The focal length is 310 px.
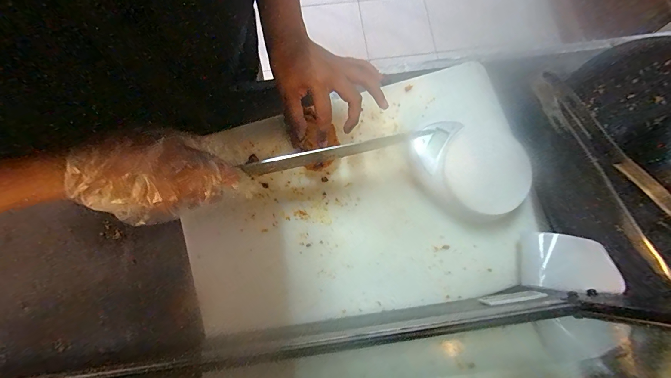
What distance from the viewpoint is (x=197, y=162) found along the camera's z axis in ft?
0.961

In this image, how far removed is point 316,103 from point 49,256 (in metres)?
0.394

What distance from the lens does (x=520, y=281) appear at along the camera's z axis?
0.385m

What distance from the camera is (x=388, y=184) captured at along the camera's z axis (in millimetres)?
409

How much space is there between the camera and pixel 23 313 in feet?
1.241

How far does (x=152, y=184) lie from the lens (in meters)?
0.275

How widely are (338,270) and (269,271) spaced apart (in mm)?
85

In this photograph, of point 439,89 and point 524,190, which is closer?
point 524,190

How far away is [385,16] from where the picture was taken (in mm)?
1418

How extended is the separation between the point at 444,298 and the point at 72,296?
0.464 metres

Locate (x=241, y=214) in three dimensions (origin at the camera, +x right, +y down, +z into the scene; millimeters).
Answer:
(-119, 32, 395)

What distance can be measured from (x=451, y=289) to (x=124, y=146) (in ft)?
1.250

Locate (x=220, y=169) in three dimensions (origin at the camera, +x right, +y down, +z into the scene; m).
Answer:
(-0.112, -0.019, 0.305)

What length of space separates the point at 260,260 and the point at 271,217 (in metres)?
0.054

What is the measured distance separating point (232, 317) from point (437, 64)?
0.432 m

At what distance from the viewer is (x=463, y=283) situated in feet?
1.284

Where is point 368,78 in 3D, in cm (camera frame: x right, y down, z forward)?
(3.7, -12.4, 35.1)

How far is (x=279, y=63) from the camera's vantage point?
1.126ft

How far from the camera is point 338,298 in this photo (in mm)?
381
